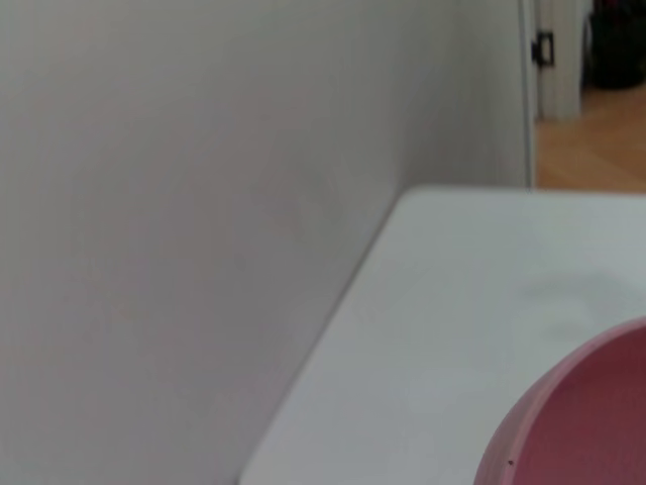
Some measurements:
(1) Straight-line distance, the spot at pixel x=278, y=463 to the spot at pixel x=156, y=291, in millimetres?
Solution: 166
(2) From where this photo was taken, how far away is the spot at pixel x=462, y=154, in millimetres?
Solution: 839
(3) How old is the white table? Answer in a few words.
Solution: Can't tell from the photo.
(4) Compute the norm of the vector from the spot at pixel x=576, y=330 to the spot at pixel x=462, y=154. I need it in millimetres.
Solution: 417
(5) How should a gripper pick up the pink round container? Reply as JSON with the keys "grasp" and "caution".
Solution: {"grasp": "pinch the rim with one finger inside and one outside", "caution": "close gently and keep it level in case there is something inside"}
(6) need distance the pale wall at x=182, y=202 to the spot at pixel x=398, y=353
I need it in millimetres.
Solution: 220
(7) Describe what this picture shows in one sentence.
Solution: A pink round container, partly cut off by the frame, is on a white surface beside a pale grey wall, with a brownish-orange floor and a dark object in the background.
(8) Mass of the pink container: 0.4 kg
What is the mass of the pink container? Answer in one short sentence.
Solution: The pink container has a mass of 0.4 kg.
